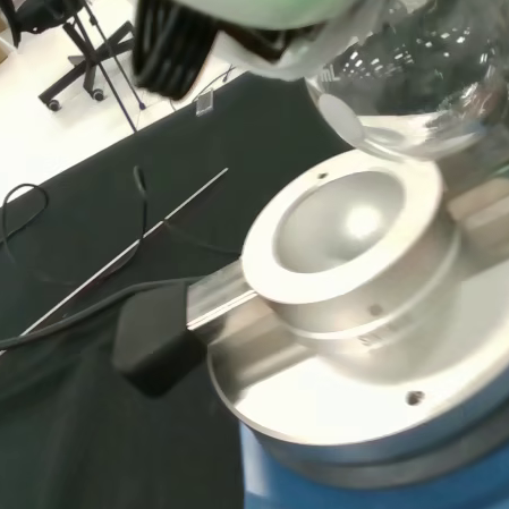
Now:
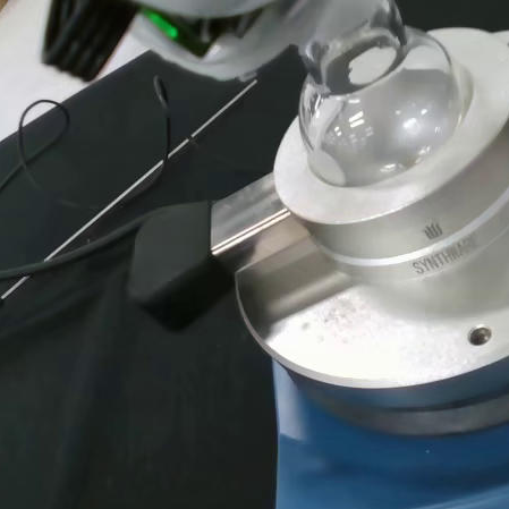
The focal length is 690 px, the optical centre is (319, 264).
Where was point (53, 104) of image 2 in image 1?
[34, 187]
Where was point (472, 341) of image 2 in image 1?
[409, 403]
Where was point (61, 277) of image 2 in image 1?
[38, 351]
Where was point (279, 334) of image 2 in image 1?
[246, 399]
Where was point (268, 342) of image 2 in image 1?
[236, 407]
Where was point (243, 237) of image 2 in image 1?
[215, 314]
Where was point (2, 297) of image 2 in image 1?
out of view
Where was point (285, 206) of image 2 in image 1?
[252, 288]
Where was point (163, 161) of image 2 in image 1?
[139, 240]
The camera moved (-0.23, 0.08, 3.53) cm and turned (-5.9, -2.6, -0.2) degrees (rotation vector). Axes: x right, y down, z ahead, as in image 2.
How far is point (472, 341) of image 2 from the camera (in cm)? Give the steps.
Same point in image 1: (409, 403)
Lens distortion: small
With the camera's turn undone = (409, 403) rotated by (5.9, 2.6, 0.2) degrees = (439, 331)
Parallax in x = 439 - 472 = -33 px
Pixels from centre = 439 - 319 = 120 px
Depth = (focal length * move right - pixels from centre * move ahead) / parallax = (690 * (-0.23) - 120 * 3.53) / (-33) = (-158.7 - 423.6) / (-33) = -582.3 / (-33) = 17.6 cm
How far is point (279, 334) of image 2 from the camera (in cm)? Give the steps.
Same point in image 1: (246, 399)
Lens distortion: small
With the camera's turn undone = (246, 399) rotated by (5.9, 2.6, 0.2) degrees = (278, 326)
Parallax in y = 326 - 334 = -8 px, too small to triangulate
Depth by eye ~ 20.7 cm
